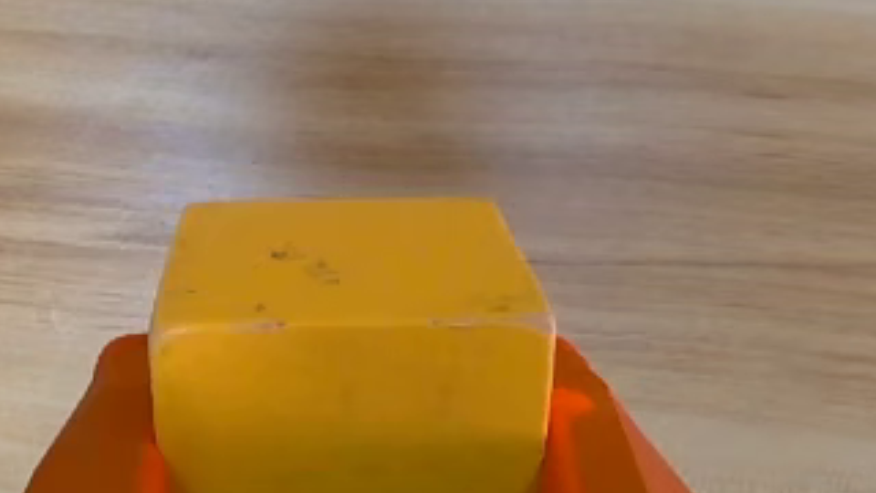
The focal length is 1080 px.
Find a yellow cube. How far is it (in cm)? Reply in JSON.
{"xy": [346, 346], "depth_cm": 11.3}
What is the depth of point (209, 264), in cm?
12.5
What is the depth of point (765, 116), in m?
0.222
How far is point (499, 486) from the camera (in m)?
0.120
